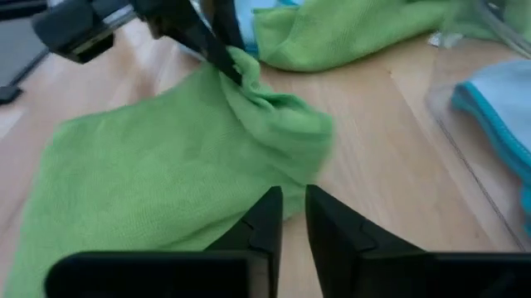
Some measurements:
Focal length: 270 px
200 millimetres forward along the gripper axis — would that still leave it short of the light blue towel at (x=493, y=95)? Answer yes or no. no
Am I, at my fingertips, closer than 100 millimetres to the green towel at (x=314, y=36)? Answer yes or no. no
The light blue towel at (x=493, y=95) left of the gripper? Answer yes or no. no
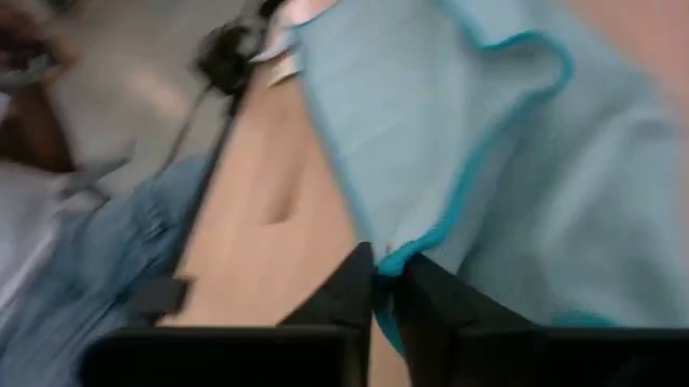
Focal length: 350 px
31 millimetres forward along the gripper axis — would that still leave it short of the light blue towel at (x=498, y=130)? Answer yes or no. yes
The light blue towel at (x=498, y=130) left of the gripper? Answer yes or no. no
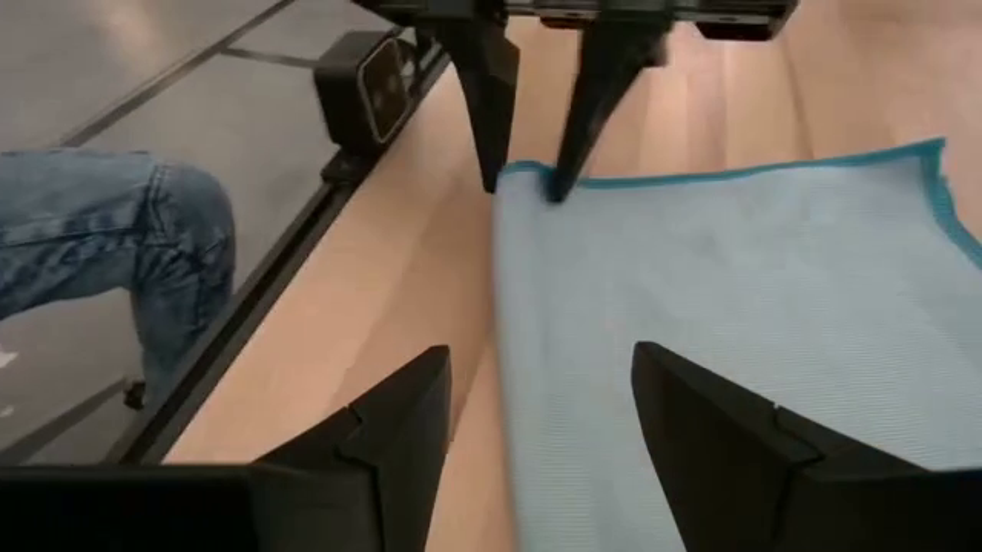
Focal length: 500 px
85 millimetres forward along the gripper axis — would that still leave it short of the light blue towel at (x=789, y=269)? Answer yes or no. yes
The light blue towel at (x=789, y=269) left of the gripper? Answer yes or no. no
